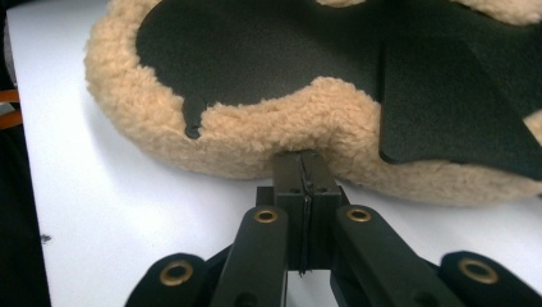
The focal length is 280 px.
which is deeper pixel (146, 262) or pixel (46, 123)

Pixel (46, 123).

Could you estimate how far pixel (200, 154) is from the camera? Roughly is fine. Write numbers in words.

Eleven centimetres.

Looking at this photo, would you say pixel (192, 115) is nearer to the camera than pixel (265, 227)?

No.

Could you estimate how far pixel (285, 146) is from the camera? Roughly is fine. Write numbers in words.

Nine centimetres.

